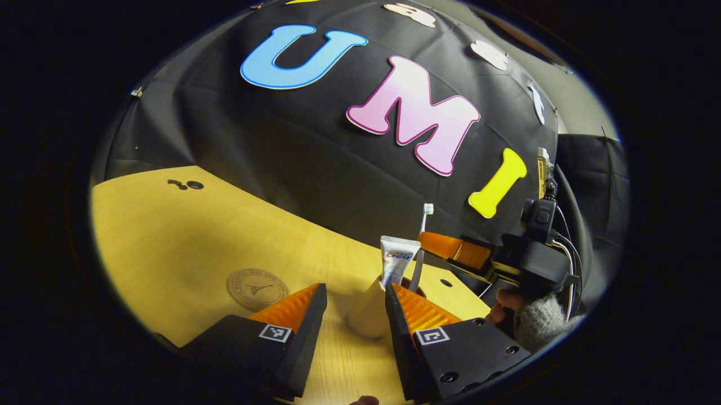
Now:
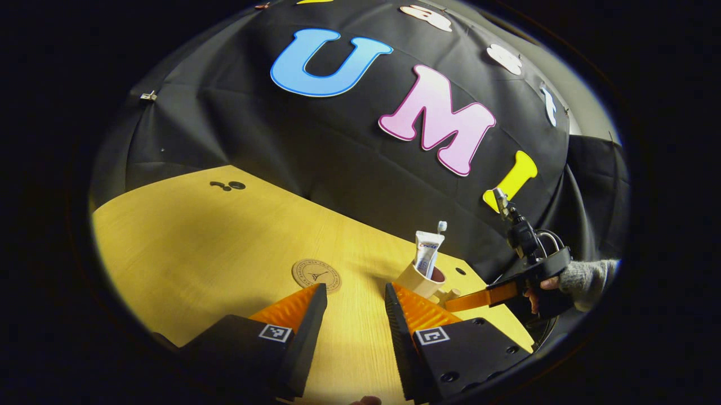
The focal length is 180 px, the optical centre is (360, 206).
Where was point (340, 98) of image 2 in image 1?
[307, 90]
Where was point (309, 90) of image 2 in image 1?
[275, 83]
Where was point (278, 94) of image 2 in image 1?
[245, 89]
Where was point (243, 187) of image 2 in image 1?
[201, 186]
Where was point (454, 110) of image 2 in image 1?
[433, 102]
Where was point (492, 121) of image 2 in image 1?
[476, 116]
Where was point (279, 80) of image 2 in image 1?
[247, 75]
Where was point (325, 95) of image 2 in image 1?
[291, 87]
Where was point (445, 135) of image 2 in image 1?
[423, 129]
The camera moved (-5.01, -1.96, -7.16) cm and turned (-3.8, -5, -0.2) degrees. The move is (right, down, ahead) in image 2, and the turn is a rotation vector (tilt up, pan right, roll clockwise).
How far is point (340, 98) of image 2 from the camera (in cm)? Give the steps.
Match in image 1: (307, 90)
Lens distortion: too large to triangulate
Depth by eye ~ 41.9 cm
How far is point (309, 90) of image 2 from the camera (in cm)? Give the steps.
Match in image 1: (275, 83)
Lens distortion: too large to triangulate
Depth by eye ~ 39.3 cm
